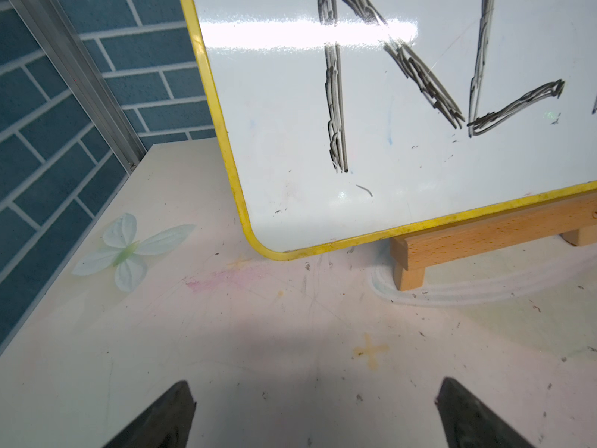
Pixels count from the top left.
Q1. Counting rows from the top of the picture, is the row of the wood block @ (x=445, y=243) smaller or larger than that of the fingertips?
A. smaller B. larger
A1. A

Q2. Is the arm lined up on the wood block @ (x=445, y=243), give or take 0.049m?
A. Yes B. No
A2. B

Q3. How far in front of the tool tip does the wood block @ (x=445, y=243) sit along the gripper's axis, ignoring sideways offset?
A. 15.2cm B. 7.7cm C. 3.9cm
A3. B

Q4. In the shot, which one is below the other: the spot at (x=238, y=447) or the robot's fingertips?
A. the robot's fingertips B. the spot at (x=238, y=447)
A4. B

